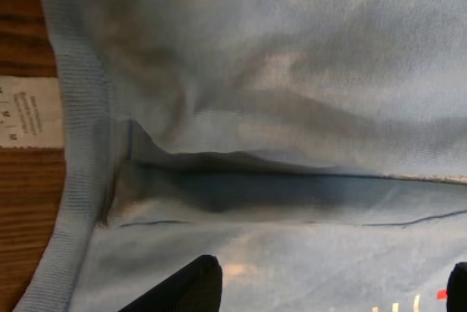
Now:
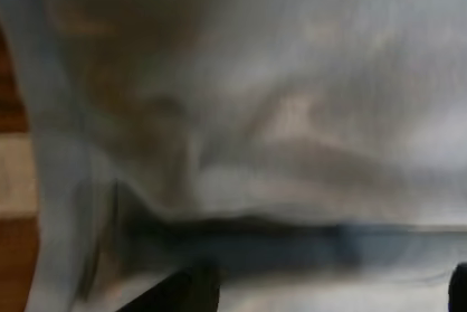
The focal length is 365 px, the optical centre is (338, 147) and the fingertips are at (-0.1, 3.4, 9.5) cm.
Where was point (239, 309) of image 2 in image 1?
[235, 242]
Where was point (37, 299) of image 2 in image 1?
[63, 222]
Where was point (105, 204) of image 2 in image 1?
[121, 139]
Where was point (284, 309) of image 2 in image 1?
[274, 244]
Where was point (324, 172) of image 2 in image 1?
[304, 121]
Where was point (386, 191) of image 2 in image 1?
[360, 142]
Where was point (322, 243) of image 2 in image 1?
[307, 185]
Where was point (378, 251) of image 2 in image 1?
[357, 194]
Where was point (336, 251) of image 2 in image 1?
[320, 192]
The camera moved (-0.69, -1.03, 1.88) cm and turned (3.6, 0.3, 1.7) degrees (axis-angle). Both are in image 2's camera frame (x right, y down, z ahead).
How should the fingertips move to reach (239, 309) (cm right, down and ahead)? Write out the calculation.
Same point in image 1: (235, 242)
Lens distortion: small
Without the rotation = (235, 242) rotated by (-3.6, -0.3, -1.7) degrees = (234, 270)
Parallax in y = 270 - 309 = -39 px
Pixels from centre = 270 - 147 = 123 px
Depth = (focal length · move down - pixels from centre · move ahead) / parallax = (365 · (-1.03) - 123 · 1.88) / (-39) = (-375.95 - 231.24) / (-39) = -607.19 / (-39) = 15.6 cm
Right of the camera = (x - centre x) · depth / focal length = (239 - 338) · 15.6 / 365 = -4.2 cm
Down from the camera = (y - centre y) · depth / focal length = (309 - 147) · 15.6 / 365 = 6.9 cm
Offset = (right, down, depth) - fingertips = (-4.2, 6.9, 15.6) - (-0.1, 3.4, 9.5) = (-4.1, 3.5, 6.1) cm
Between the fingers? no
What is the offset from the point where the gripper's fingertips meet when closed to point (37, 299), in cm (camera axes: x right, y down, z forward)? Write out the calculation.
Same point in image 1: (63, 222)
Lens distortion: small
Without the rotation = (63, 222) rotated by (-3.6, -0.3, -1.7) degrees = (58, 255)
Parallax in y = 255 - 299 = -44 px
Pixels from centre = 255 - 147 = 108 px
Depth = (focal length · move down - pixels from centre · move ahead) / parallax = (365 · (-1.03) - 108 · 1.88) / (-44) = (-375.95 - 203.04) / (-44) = -578.99 / (-44) = 13.2 cm
Right of the camera ≈ -11.1 cm
Down from the camera ≈ 5.6 cm
Offset = (right, down, depth) - fingertips = (-11.1, 5.6, 13.2) - (-0.1, 3.4, 9.5) = (-11.0, 2.2, 3.7) cm
Between the fingers? no
